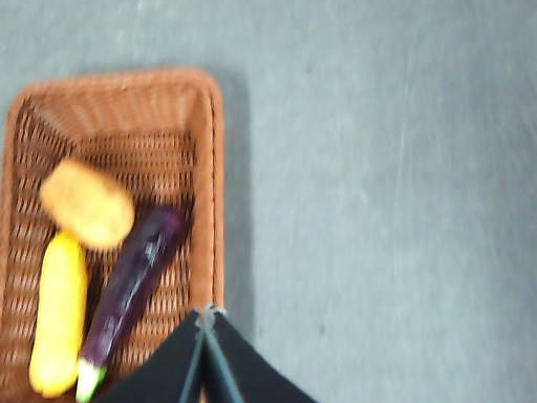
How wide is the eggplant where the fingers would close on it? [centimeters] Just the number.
3.7

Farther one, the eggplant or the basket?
basket

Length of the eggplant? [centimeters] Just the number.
16.0

